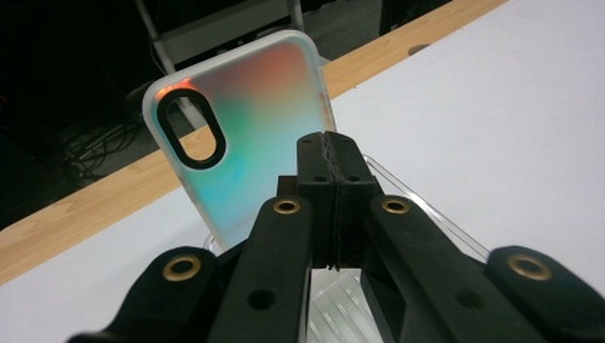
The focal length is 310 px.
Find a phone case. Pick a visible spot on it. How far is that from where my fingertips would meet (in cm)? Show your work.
Where the fingertips would meet: pixel (330, 189), depth: about 11.2 cm
Phone case: pixel (257, 87), depth: about 12.2 cm
Forward = object depth - fingertip depth = 12.2 - 11.2 = 1.0 cm
Right of the fingertips: about -2.8 cm
Down from the fingertips: about -3.9 cm
Total distance = sqrt(forward^2 + right^2 + down^2) = sqrt(1.0^2 + (-2.8)^2 + (-3.9)^2) = 4.9 cm
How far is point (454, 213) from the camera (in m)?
0.222
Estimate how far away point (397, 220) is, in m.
0.073
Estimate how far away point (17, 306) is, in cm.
21.8
